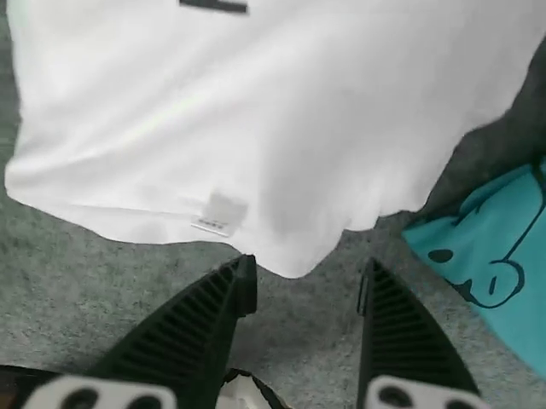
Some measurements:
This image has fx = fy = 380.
Between the point at (479,118) and the point at (256,374), the one that lies farther from the camera is the point at (256,374).
The depth of the point at (96,302) is 239 mm.
The distance between the lens and the point at (101,274) is 225 mm.
distance from the point at (256,374) to the point at (96,302) is roughly 115 mm
